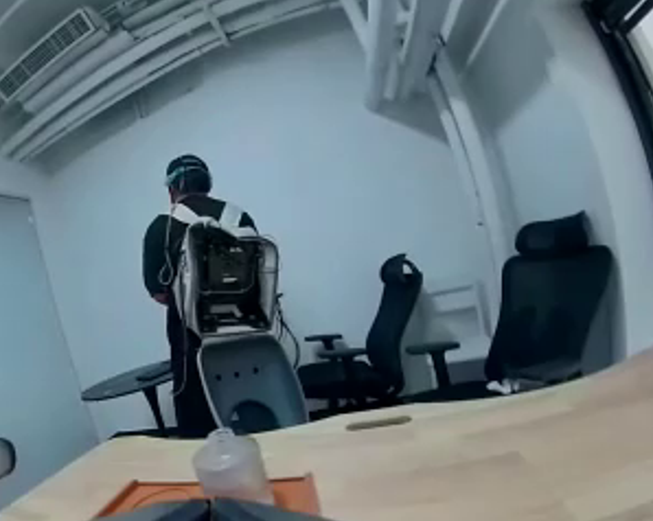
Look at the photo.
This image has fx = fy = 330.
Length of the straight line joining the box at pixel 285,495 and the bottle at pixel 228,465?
0.09 meters.

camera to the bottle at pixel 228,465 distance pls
0.25 meters.

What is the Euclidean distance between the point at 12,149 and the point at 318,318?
2.73 meters.

